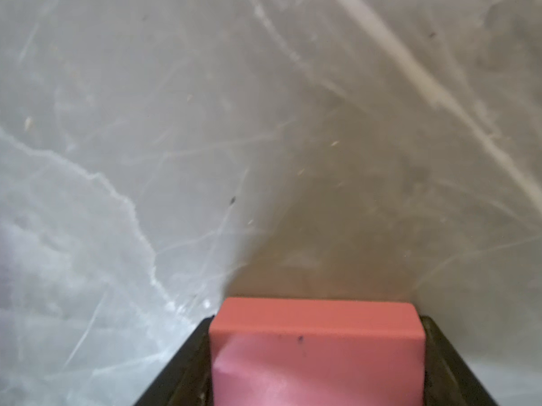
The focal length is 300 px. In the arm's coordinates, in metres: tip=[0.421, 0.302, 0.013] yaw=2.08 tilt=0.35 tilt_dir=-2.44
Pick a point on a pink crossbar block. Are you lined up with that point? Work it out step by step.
Pink crossbar block: at (324, 362)
Going straight down, the gripper lands at: (312, 334)
Gap right in the picture ~ 0.004 m
Gap up in the picture ~ 0.003 m
Picture right, in the arm's axes = (cos(yaw), sin(yaw)) = (cos(2.08), sin(2.08)) = (-0.487, 0.873)
Picture up, in the arm's axes = (-sin(yaw), cos(yaw)) = (-0.873, -0.487)
Move = gap right * picture right + gap up * picture up = 0.004 * (-0.487, 0.873) + 0.003 * (-0.873, -0.487) = (-0.005, 0.002) m
Goal = tip + move = (0.421, 0.302) + (-0.005, 0.002) = (0.416, 0.304) m
Length of the move = sqrt((-0.005)**2 + 0.002**2) = 0.005 m
Lined up (within 0.02 m)? 0.005 < 0.02, so yes
